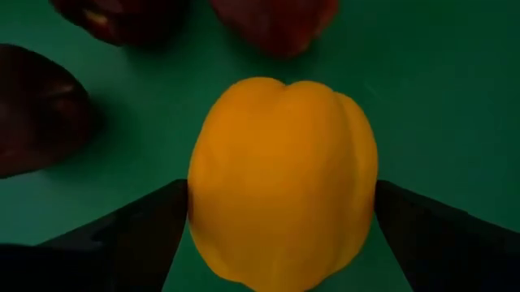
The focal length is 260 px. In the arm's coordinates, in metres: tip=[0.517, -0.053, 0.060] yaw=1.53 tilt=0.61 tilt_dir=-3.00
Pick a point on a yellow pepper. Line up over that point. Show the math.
Yellow pepper: at (283, 182)
Spot straight below the gripper: (286, 194)
Gap right in the image ≈ 0.000 m
Gap up in the image ≈ 0.002 m
Image right, in the arm's axes = (cos(yaw), sin(yaw)) = (cos(1.53), sin(1.53)) = (0.041, 0.999)
Image up, in the arm's axes = (-sin(yaw), cos(yaw)) = (-0.999, 0.041)
Move = gap right * image right + gap up * image up = 0.000 * (0.041, 0.999) + 0.002 * (-0.999, 0.041) = (-0.002, 0.000) m
Target = tip + move = (0.517, -0.053) + (-0.002, 0.000) = (0.515, -0.053) m
Length of the move = sqrt((-0.002)^2 + 0.000^2) = 0.002 m
Already lined up (within 0.02 m)? 0.002 < 0.02, so yes
